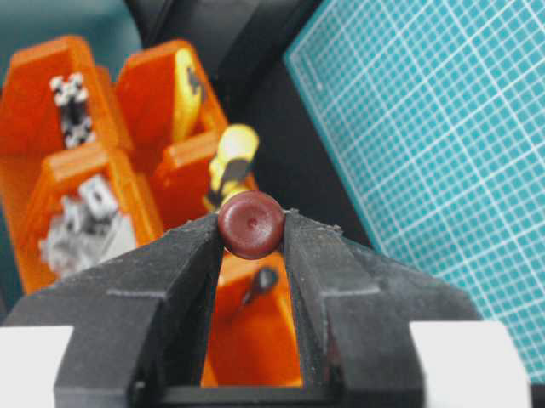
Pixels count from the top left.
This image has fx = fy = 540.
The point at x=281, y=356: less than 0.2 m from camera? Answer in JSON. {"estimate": false}
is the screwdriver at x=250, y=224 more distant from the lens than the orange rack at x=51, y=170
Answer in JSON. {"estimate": false}
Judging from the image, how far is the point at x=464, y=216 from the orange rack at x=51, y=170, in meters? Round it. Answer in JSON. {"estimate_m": 0.33}
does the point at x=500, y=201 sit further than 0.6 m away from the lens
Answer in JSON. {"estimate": false}
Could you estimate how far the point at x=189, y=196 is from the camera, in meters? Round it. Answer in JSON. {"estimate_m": 0.51}
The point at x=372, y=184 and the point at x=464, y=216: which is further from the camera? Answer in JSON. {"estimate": "point at x=372, y=184"}
